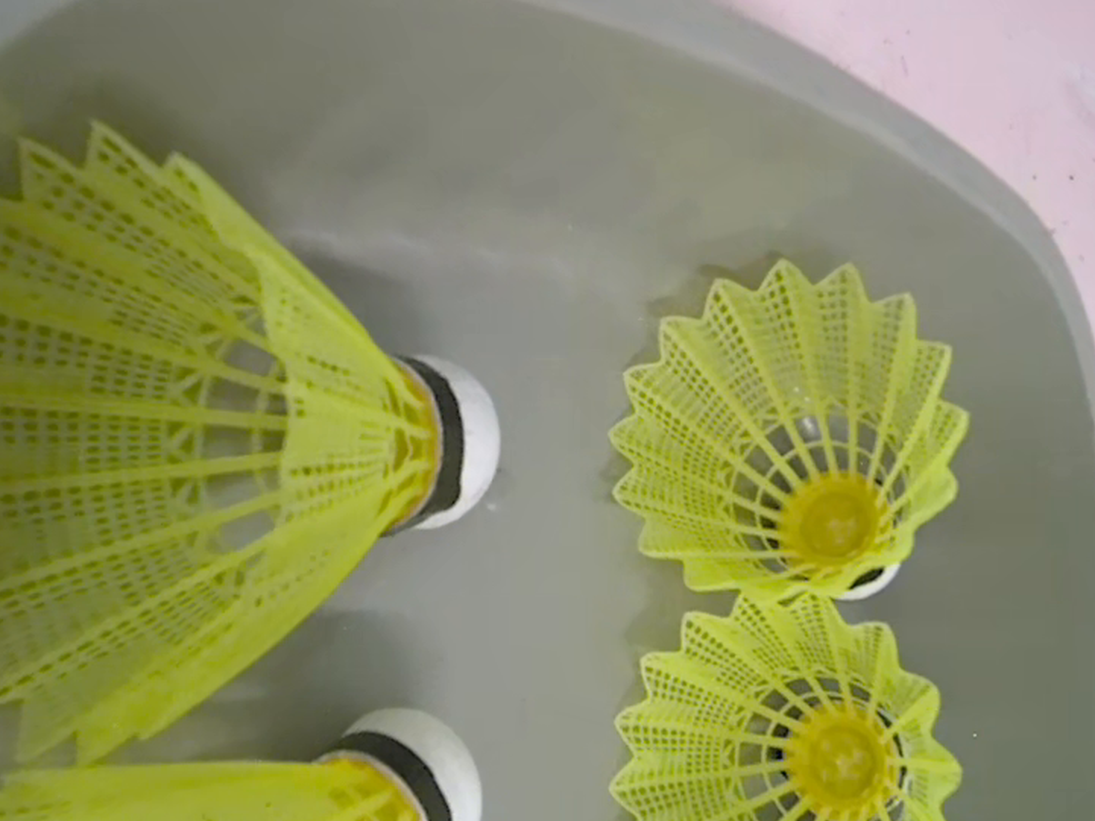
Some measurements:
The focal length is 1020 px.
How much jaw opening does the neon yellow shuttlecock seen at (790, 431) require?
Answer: 6.2 cm
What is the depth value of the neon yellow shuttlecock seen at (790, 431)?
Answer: 20.6 cm
